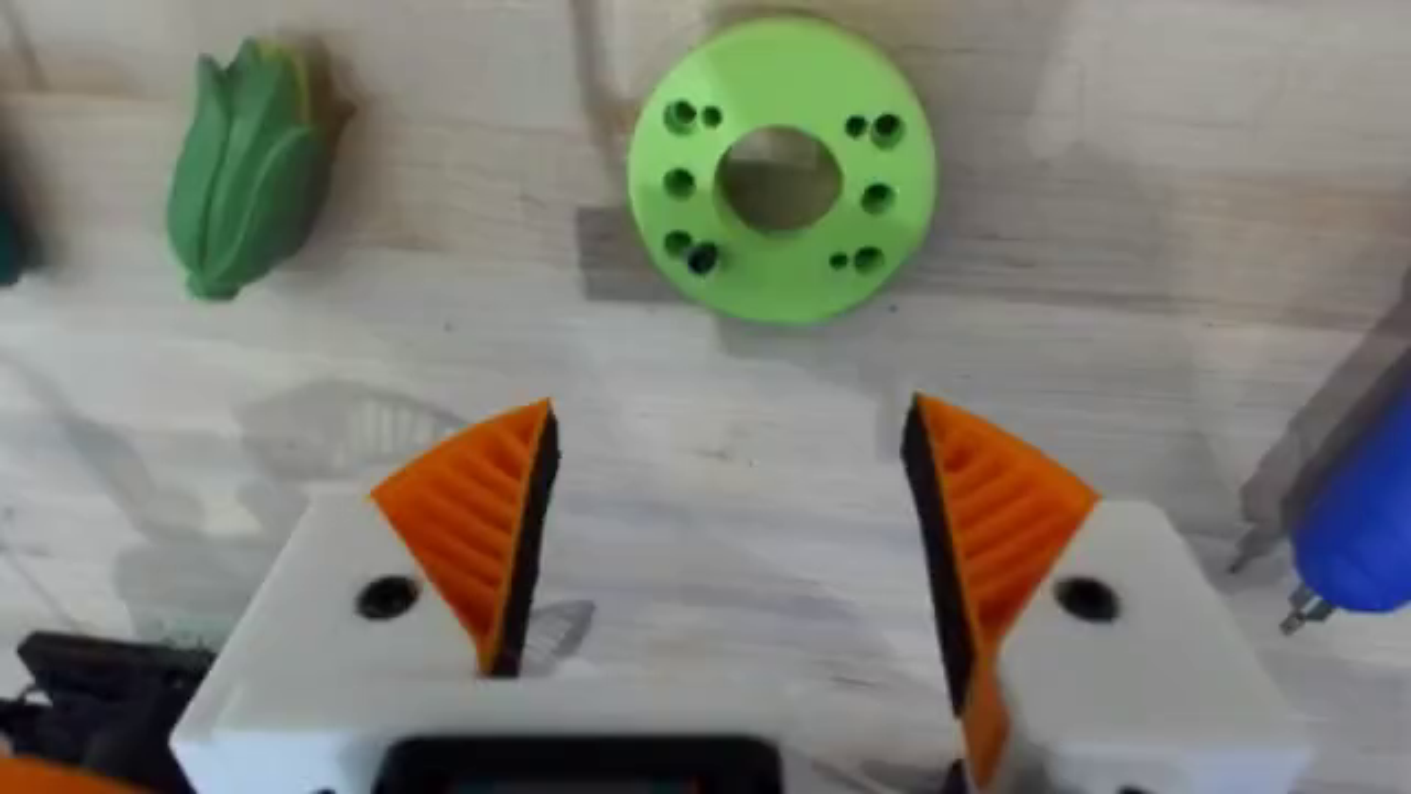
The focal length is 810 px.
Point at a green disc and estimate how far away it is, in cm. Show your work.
Pixel: (785, 73)
Opposite edges: (672, 282), (890, 63)
Apparent size = sqrt((890 - 672)^2 + (282 - 63)^2) = 309 px
Actual size ≈ 8.9 cm
Distance from the camera = focal length * actual size / apparent size = 810 * 8.9 / 309 = 23.3 cm
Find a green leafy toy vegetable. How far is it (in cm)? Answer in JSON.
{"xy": [272, 113], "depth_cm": 23.7}
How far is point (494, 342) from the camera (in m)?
0.299
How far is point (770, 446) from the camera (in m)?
0.308
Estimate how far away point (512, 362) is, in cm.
30.3
